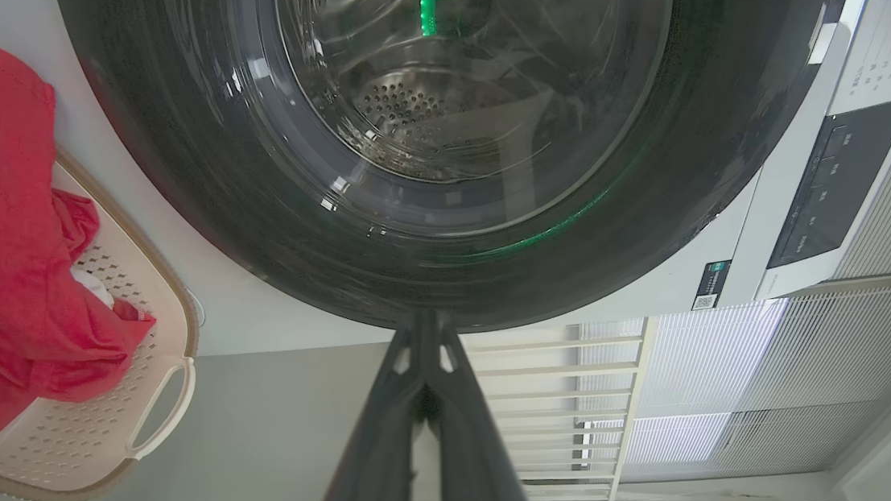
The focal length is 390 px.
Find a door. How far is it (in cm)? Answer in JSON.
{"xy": [424, 186], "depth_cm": 36.8}
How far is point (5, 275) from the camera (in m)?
0.261
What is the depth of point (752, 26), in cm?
23.0
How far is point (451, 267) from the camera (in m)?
0.351
